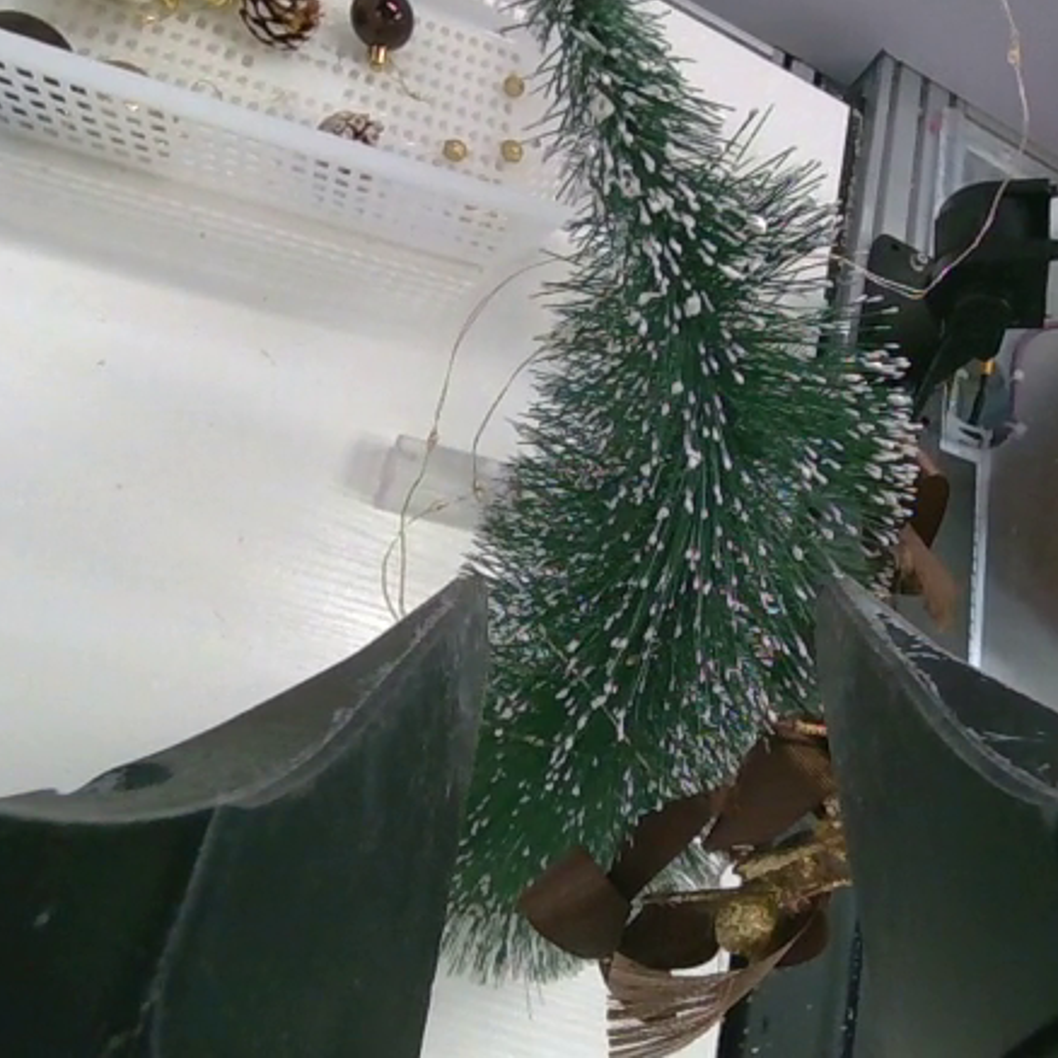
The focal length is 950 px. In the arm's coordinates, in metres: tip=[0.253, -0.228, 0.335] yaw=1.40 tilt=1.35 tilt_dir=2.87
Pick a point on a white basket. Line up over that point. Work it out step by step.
White basket: at (225, 114)
Spot straight below the gripper: (511, 707)
Offset right in the picture ≈ -0.112 m
Offset up in the picture ≈ 0.276 m
Picture right, in the arm's axes = (cos(yaw), sin(yaw)) = (cos(1.40), sin(1.40)) = (0.170, 0.985)
Picture up, in the arm's axes = (-sin(yaw), cos(yaw)) = (-0.985, 0.170)
Move = offset right * picture right + offset up * picture up = -0.112 * (0.170, 0.985) + 0.276 * (-0.985, 0.170) = (-0.291, -0.063) m
Goal = tip + move = (0.253, -0.228) + (-0.291, -0.063) = (-0.038, -0.291) m
Distance to move = sqrt((-0.291)^2 + (-0.063)^2) = 0.298 m
Lined up to begin with (within 0.02 m)? 0.298 >= 0.02, so no
